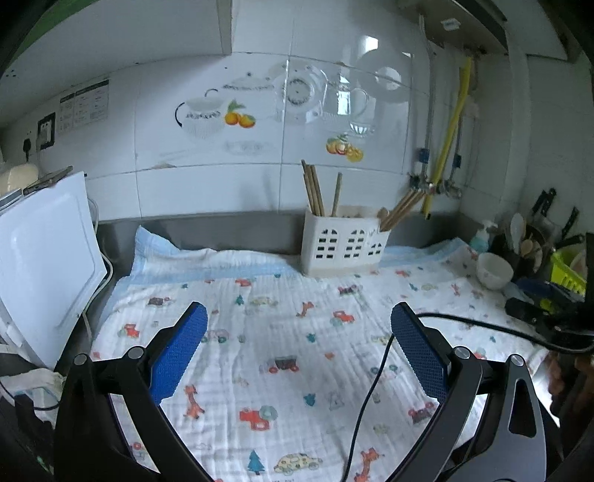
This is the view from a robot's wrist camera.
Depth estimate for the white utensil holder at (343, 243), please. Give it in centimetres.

45.8cm, roughly.

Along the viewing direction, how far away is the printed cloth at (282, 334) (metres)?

It's 0.337m away.

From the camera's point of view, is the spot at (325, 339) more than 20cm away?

Yes.

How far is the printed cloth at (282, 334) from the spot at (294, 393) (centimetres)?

approx 10.6cm

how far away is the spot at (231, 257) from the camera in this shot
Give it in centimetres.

Looks like 48.1cm.

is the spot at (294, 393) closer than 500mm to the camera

Yes.

